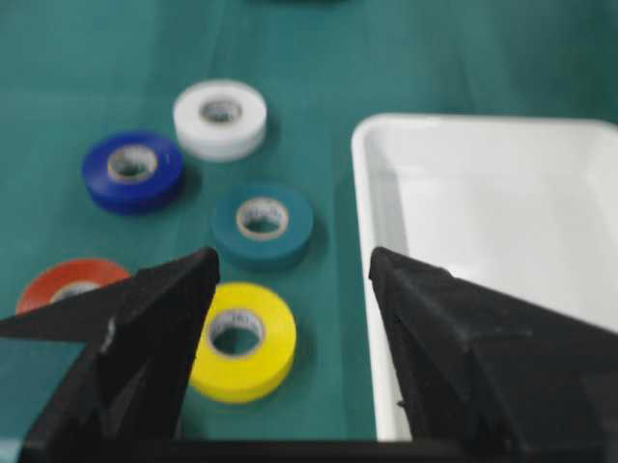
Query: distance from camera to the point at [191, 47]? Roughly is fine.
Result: Around 60 centimeters
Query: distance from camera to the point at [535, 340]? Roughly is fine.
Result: Around 9 centimeters
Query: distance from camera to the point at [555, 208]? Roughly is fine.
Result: Around 49 centimeters
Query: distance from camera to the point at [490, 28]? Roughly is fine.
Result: Around 65 centimeters
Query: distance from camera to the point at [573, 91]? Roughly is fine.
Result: Around 59 centimeters
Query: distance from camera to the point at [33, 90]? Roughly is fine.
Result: Around 55 centimeters
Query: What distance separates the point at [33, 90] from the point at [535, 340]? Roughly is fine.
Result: Around 56 centimeters
